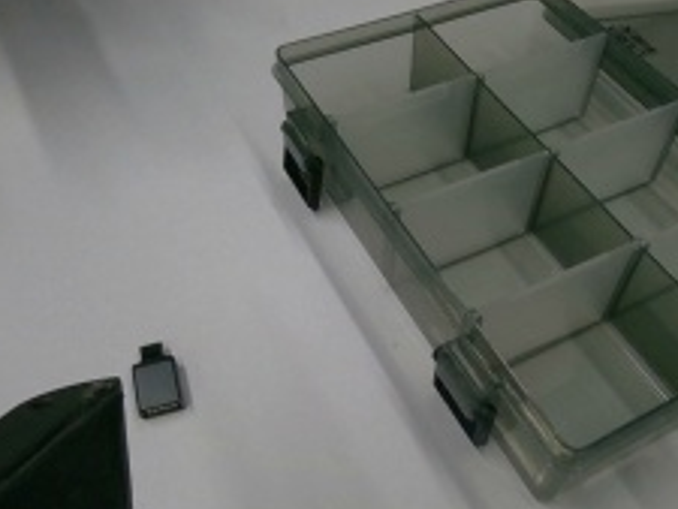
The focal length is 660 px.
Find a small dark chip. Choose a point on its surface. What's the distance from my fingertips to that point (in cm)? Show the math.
Where the fingertips would meet: pixel (433, 387), depth ≈ 11.2 cm
Small dark chip: pixel (158, 384), depth ≈ 21.6 cm
Forward = object depth − fingertip depth = 21.6 − 11.2 = 10.4 cm
Right of the fingertips ≈ -8.3 cm
Down from the fingertips ≈ 0.5 cm
Distance = √(forward² + right² + down²) = √(10.4² + (-8.3)² + 0.5²) = 13.3 cm
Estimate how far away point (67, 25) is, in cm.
33.8
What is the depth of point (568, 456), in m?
0.169
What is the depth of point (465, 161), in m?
0.285
